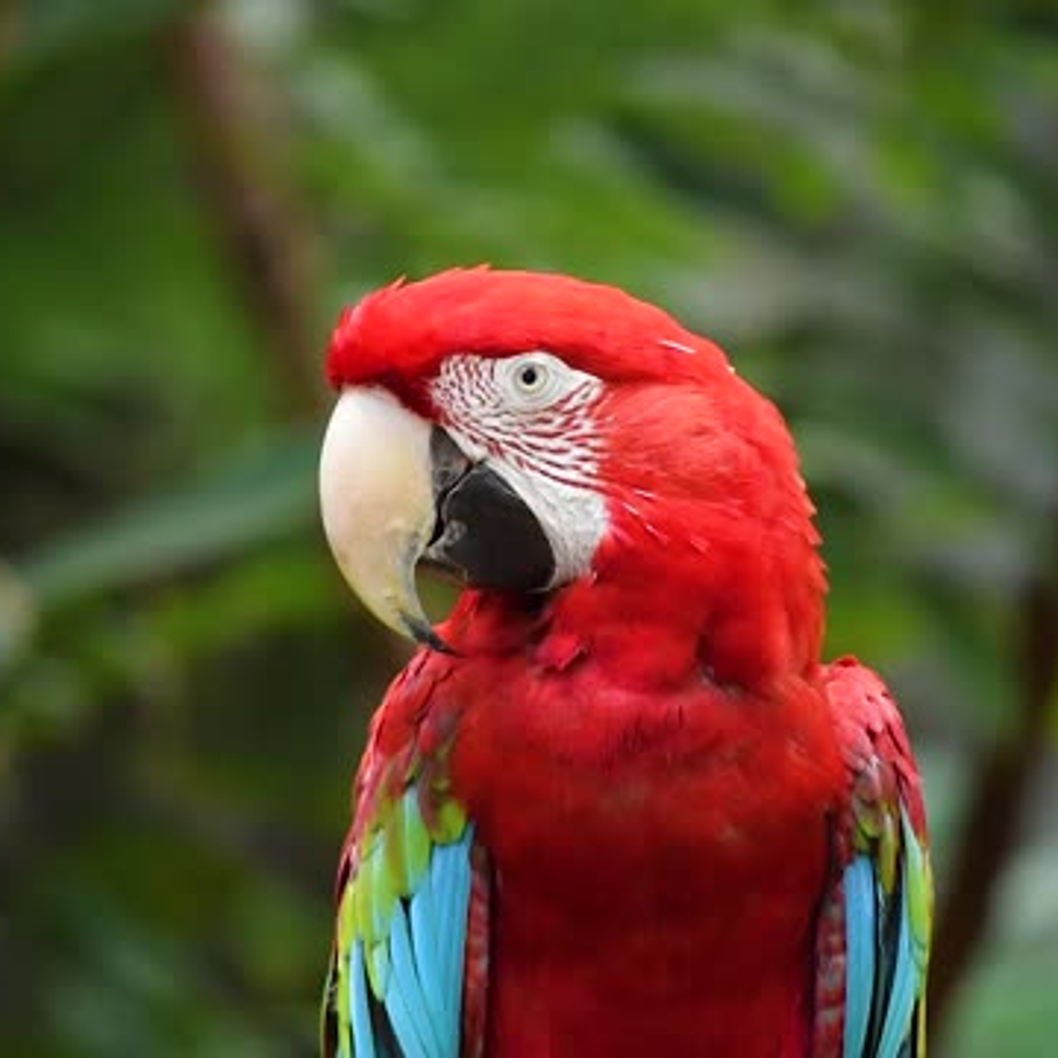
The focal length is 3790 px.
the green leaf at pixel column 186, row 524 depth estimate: 161cm
